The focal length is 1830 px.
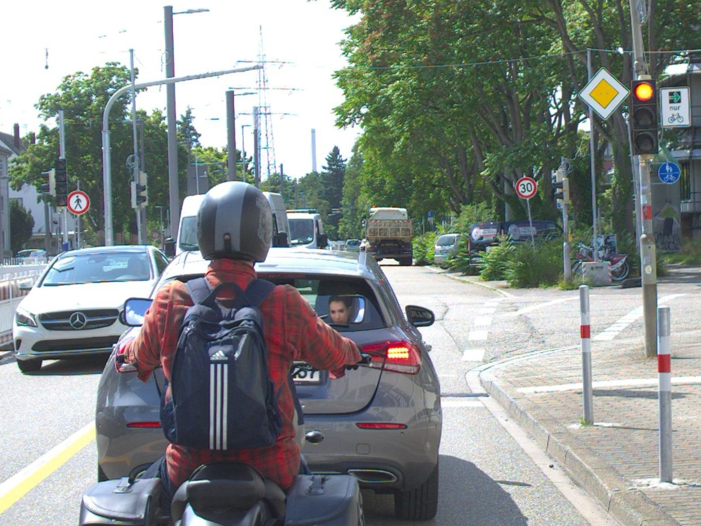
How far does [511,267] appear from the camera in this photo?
199 feet

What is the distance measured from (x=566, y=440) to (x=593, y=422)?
2.14 ft

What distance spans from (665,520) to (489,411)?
23.1 ft

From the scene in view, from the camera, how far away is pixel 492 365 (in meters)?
21.5

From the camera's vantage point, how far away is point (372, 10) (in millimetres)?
67970

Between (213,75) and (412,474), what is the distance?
3706cm

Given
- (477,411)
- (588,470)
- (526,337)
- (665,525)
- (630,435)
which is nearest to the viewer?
(665,525)

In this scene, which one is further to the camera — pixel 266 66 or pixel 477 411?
pixel 266 66

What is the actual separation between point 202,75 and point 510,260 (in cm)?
1826

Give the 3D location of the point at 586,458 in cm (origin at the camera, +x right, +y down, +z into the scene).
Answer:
(151, 124, 1171)

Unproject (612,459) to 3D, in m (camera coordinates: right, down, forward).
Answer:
(1.66, 1.24, 11.62)

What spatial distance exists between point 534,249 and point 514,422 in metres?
45.5

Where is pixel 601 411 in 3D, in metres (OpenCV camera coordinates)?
(2.02, 1.18, 14.72)

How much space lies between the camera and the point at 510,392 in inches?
689

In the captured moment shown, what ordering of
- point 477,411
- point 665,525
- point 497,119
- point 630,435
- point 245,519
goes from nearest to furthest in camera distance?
1. point 245,519
2. point 665,525
3. point 630,435
4. point 477,411
5. point 497,119

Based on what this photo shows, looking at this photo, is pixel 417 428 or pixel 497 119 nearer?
pixel 417 428

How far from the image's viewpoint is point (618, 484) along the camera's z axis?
10533 mm

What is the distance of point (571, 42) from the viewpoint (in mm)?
64065

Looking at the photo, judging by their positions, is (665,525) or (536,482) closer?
(665,525)

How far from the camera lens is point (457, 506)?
10.4m

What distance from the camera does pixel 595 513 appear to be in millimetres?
10110

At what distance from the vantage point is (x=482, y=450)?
13.1 meters

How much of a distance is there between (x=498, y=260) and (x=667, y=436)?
48433 mm
